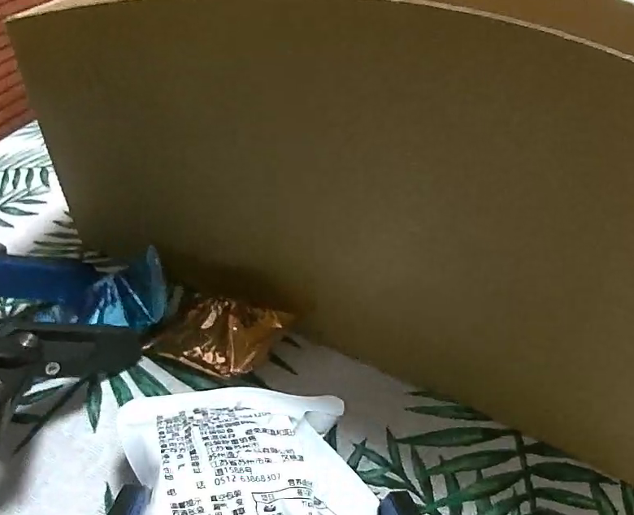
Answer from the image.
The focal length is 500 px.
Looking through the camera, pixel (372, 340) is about one hundred sixty-three millimetres away.
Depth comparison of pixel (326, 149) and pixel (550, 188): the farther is pixel (326, 149).
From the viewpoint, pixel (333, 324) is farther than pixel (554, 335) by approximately forty-eight millimetres.
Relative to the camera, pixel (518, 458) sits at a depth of one hundred forty-four millimetres.
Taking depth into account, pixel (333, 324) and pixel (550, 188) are ninety-one millimetres apart.
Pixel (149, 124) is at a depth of one hundred fifty-three millimetres.
